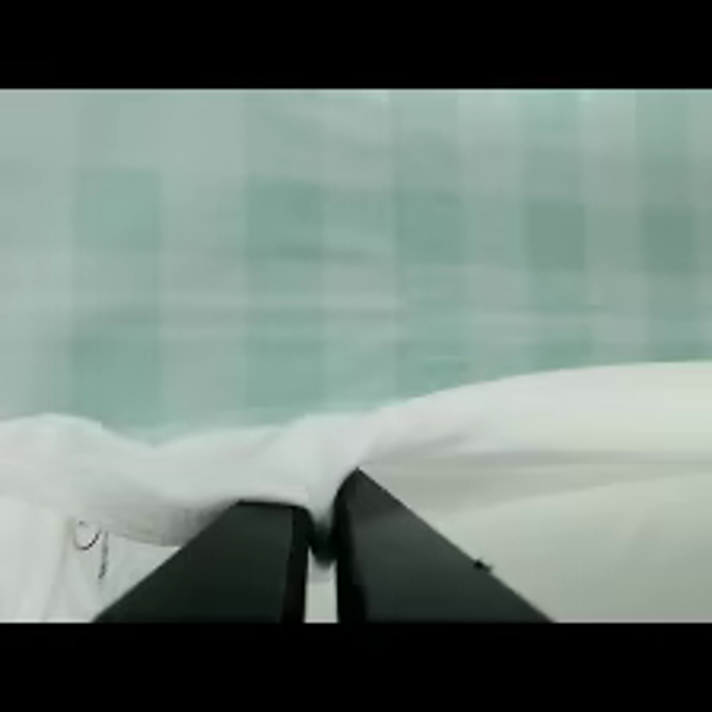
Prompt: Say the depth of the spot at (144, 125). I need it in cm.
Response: 35.4 cm

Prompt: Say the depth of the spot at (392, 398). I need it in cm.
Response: 38.3 cm

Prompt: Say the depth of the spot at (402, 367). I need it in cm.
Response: 38.6 cm

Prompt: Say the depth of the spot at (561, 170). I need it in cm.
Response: 43.2 cm

